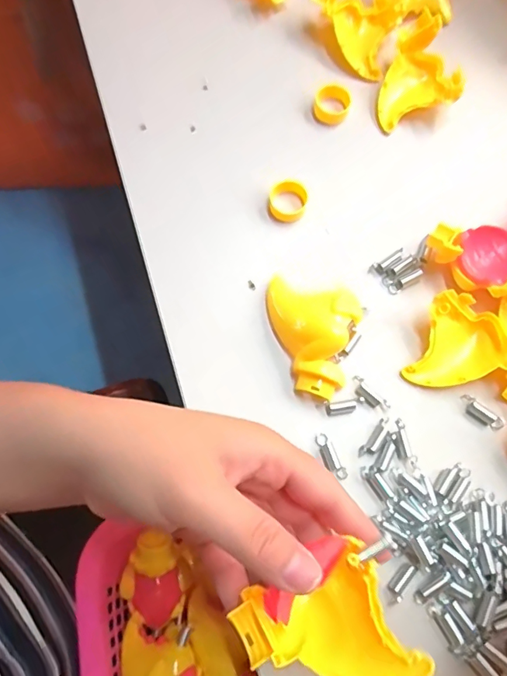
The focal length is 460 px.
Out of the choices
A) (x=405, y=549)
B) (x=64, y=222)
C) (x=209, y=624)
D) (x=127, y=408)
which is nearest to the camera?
(x=127, y=408)

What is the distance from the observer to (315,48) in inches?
13.59

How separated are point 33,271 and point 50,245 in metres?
0.098

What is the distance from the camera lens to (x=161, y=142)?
33.2 cm

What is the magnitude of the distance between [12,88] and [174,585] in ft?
2.900

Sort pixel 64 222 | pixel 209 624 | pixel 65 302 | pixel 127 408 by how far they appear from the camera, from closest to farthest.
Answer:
pixel 127 408 < pixel 209 624 < pixel 64 222 < pixel 65 302

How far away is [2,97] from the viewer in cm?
84.7

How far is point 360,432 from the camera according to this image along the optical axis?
0.274 m

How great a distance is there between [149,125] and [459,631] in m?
0.367

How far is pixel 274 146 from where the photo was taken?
0.334 metres

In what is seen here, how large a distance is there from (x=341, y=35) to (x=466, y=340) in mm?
239

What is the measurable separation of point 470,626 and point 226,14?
437mm

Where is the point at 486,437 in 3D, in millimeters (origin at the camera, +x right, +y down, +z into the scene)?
(139, 59, 275)

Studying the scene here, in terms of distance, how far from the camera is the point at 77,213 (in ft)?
3.975

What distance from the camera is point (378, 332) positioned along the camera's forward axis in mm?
292

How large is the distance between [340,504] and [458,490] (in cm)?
8.7

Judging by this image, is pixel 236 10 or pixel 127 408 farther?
pixel 236 10

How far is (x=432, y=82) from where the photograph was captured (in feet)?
1.085

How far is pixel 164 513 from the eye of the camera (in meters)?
0.178

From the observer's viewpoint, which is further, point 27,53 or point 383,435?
point 27,53

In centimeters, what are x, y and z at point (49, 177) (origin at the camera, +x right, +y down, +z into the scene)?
(-45.8, -36.2, 103.6)

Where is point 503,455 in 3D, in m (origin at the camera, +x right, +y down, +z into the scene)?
(0.148, 0.069, 0.273)
